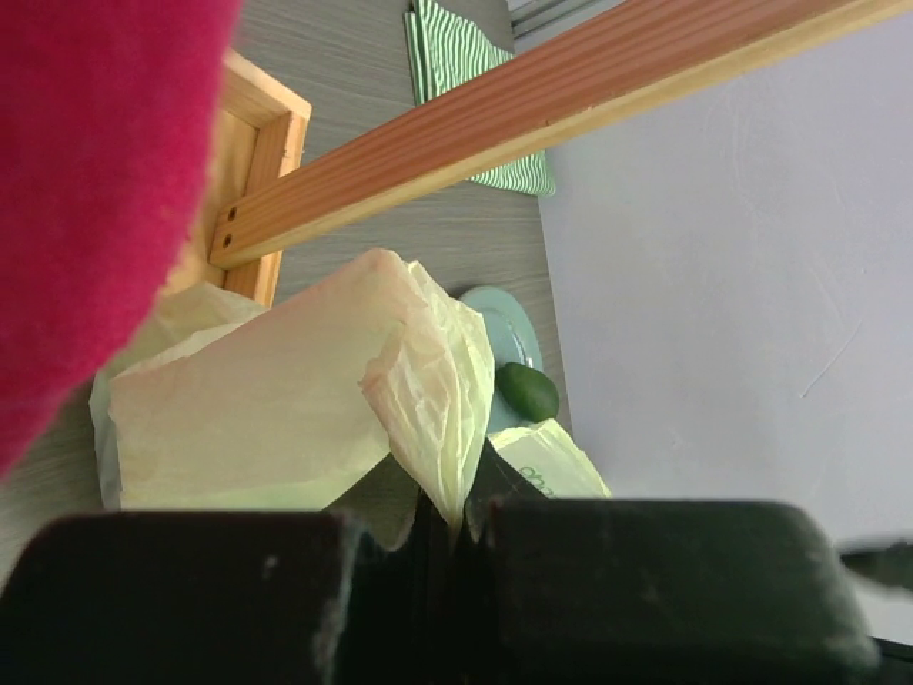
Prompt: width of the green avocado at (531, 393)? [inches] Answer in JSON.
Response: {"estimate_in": 2.2}

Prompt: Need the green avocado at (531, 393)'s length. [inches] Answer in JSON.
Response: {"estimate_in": 3.7}

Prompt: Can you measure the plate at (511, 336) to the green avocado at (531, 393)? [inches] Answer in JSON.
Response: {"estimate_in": 3.4}

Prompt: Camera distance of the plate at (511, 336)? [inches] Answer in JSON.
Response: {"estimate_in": 28.5}

